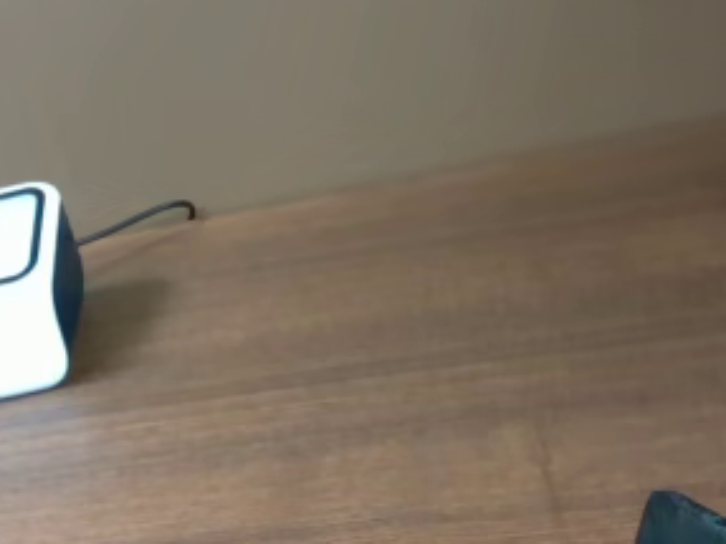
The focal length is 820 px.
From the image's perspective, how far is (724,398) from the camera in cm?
37.5

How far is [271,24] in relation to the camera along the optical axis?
570 mm

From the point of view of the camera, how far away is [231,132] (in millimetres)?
608

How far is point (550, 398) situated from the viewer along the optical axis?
1.283ft

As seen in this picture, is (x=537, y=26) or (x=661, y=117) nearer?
(x=537, y=26)

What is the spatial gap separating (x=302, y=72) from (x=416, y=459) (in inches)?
12.67

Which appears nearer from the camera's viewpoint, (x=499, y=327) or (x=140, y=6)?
(x=499, y=327)

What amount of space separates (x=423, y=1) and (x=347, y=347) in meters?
0.263

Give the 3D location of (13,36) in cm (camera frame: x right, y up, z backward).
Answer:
(-25.3, 17.1, -55.7)

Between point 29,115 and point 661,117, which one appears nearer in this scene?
point 29,115

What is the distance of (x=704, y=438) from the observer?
356 millimetres

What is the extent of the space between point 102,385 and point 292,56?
0.891 ft

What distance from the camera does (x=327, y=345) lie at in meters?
0.457

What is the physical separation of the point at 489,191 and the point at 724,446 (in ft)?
0.892

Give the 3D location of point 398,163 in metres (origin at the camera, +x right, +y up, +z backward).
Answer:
(0.024, 0.083, -0.630)

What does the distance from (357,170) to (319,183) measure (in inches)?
1.20

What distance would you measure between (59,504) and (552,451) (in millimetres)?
224

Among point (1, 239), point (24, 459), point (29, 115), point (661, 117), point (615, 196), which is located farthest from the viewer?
point (661, 117)

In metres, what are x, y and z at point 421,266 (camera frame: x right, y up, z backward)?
(0.033, 0.004, -0.511)

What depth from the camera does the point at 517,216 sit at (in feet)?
1.788

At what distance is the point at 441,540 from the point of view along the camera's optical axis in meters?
0.330

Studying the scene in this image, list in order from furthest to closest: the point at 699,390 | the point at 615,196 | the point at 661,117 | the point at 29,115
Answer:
the point at 661,117
the point at 29,115
the point at 615,196
the point at 699,390

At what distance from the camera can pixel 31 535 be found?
1.191 ft
